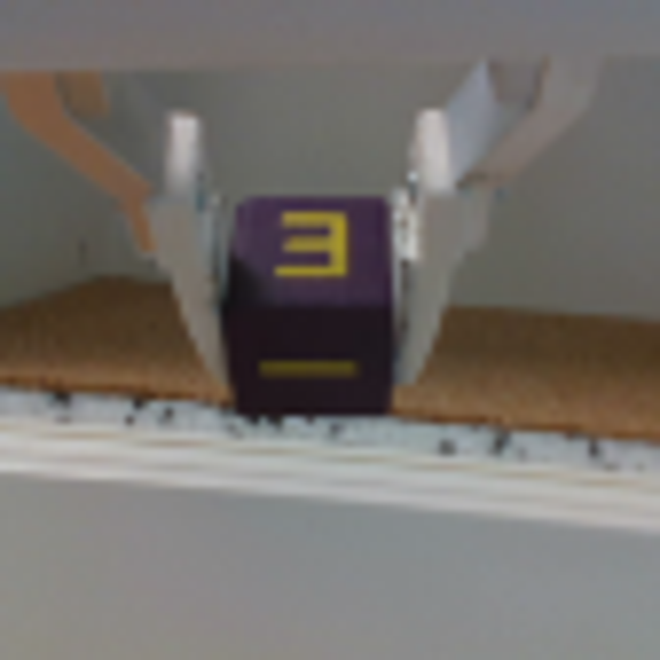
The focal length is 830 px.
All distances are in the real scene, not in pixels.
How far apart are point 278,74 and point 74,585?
0.424 m

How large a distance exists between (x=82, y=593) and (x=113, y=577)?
1.2 centimetres

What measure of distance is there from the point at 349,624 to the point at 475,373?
0.523ft

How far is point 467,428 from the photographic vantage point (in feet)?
0.991

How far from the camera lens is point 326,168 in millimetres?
601

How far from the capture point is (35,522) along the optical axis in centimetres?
26.9

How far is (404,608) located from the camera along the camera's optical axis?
0.257 m

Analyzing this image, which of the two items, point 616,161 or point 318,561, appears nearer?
point 318,561

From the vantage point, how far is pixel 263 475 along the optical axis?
27.3 cm

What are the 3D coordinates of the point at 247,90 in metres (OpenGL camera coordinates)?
(-0.065, 0.174, -0.598)

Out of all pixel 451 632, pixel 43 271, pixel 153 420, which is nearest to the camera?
pixel 451 632

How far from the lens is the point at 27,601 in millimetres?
270

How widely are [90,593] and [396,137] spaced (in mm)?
413

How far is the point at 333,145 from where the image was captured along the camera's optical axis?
598 mm

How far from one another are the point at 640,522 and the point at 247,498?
121 mm

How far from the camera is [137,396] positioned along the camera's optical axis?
1.019 feet

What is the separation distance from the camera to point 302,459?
0.934ft

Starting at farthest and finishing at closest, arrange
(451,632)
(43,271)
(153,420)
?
(43,271) → (153,420) → (451,632)

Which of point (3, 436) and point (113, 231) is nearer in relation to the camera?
point (3, 436)

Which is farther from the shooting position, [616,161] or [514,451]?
[616,161]

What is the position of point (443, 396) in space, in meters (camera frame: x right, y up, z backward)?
(0.044, -0.027, -0.342)

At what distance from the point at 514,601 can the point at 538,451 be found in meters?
0.061

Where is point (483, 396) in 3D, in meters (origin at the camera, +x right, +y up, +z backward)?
(0.060, -0.027, -0.344)
